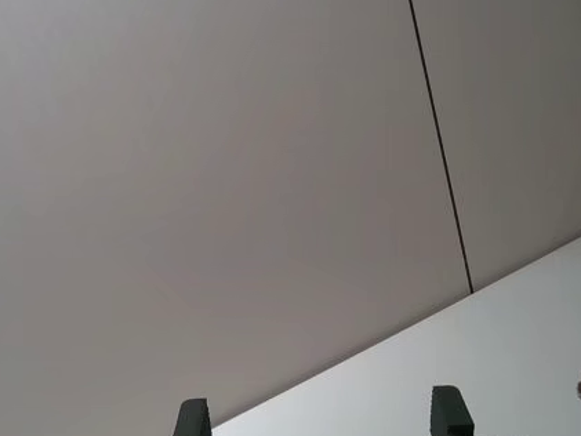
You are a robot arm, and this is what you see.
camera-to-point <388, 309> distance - 644 millimetres
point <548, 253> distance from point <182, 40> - 540 millimetres
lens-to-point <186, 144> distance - 522 millimetres
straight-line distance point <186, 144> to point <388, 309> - 305 millimetres
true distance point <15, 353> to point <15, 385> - 30 millimetres
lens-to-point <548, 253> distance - 725 millimetres
